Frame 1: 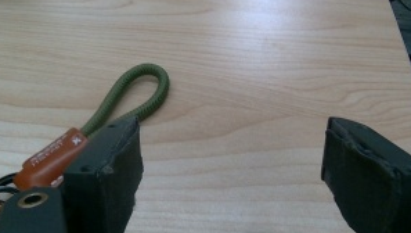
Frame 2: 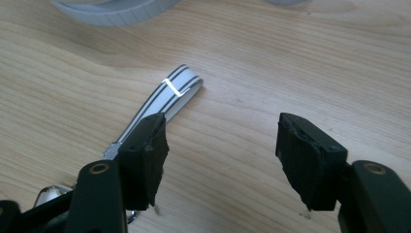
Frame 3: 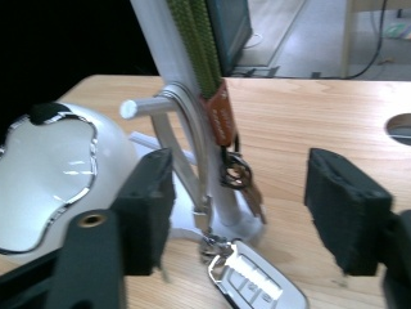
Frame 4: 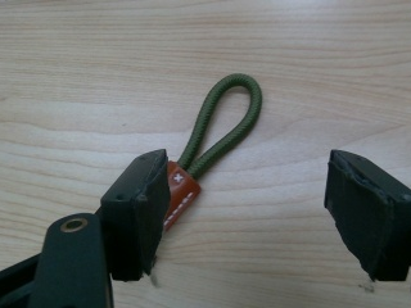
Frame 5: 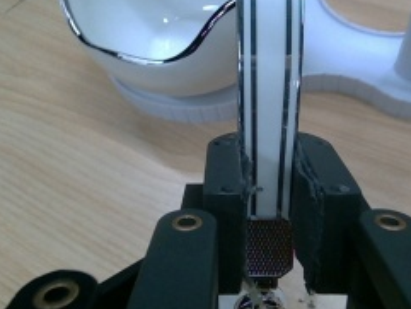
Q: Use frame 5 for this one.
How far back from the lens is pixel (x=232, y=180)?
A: around 82 mm
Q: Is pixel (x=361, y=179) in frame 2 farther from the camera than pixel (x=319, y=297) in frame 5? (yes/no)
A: no
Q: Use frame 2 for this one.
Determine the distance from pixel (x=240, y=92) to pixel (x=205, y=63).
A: around 34 mm
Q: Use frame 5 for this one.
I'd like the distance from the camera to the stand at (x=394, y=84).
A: around 211 mm
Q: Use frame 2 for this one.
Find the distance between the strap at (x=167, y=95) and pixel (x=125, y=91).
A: around 44 mm
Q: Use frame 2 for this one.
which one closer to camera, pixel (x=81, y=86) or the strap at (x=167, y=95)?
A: the strap at (x=167, y=95)
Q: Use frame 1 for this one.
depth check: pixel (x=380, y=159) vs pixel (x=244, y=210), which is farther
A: pixel (x=244, y=210)
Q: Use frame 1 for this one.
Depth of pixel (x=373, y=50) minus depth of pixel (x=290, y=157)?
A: around 51 mm
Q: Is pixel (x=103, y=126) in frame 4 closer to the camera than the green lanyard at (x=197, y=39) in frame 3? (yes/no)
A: no
